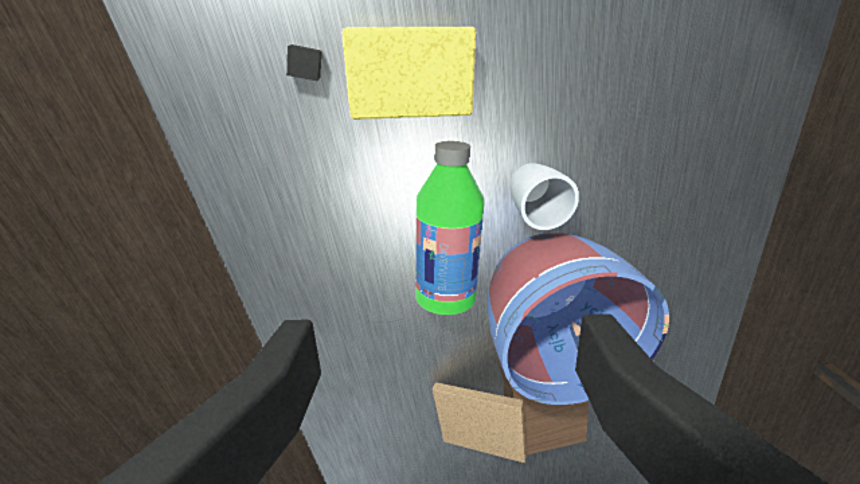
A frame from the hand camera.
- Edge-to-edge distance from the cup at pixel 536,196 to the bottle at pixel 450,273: 29 millimeters
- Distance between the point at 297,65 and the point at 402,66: 79 millimeters
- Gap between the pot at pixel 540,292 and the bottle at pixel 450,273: 13 millimeters
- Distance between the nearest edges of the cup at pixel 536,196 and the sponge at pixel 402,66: 76 millimeters
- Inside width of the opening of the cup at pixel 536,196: 45 millimeters
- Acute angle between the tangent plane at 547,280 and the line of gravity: 1 degree
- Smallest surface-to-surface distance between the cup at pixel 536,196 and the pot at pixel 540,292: 18 millimeters
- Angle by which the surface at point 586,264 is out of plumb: 1 degree
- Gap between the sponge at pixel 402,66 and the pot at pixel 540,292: 139 millimeters
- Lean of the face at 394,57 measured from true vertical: 90 degrees
